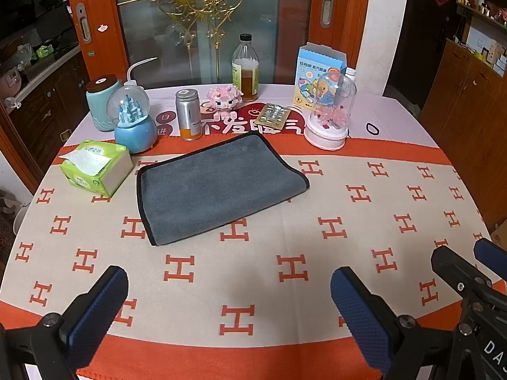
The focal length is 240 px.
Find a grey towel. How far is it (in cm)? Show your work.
Pixel: (216, 185)
Edges: (139, 211), (286, 162)
Apparent size = sqrt((286 - 139)**2 + (211 - 162)**2) = 155 px
Real size ~ 29.4 cm
Depth = focal length * real size / apparent size = 240 * 29.4 / 155 = 45.5 cm
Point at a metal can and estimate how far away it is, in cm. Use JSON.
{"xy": [188, 114], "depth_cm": 49.7}
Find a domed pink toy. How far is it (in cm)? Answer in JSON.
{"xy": [331, 114], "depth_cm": 47.2}
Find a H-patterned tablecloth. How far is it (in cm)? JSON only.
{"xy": [228, 288], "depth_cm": 33.7}
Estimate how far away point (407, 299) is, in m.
0.298
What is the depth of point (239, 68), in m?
0.577
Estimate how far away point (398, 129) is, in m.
0.594
